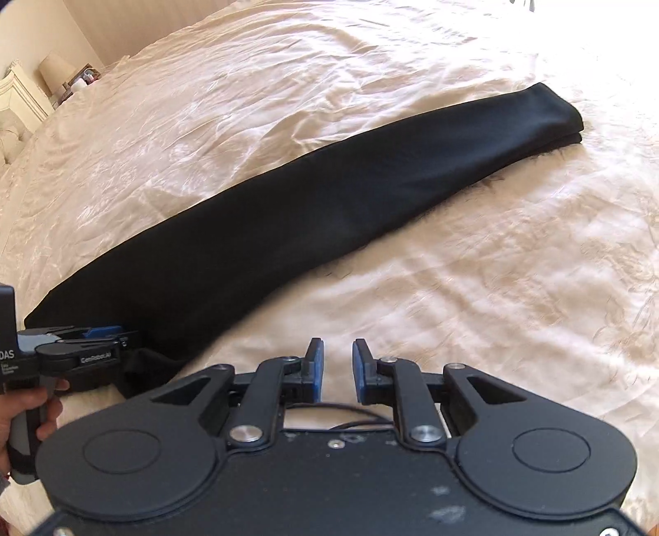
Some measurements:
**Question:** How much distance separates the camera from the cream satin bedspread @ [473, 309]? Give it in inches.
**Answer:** Approx. 8.5 in.

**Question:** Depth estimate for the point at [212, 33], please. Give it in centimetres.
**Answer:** Approx. 71.7 cm.

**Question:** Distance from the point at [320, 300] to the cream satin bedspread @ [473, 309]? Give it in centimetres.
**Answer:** Approx. 12.0 cm.

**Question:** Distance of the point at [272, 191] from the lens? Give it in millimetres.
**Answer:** Approx. 305 mm.

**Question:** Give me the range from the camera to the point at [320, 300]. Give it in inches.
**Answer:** Approx. 9.7 in.

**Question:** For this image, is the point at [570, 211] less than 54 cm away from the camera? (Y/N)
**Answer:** Y.

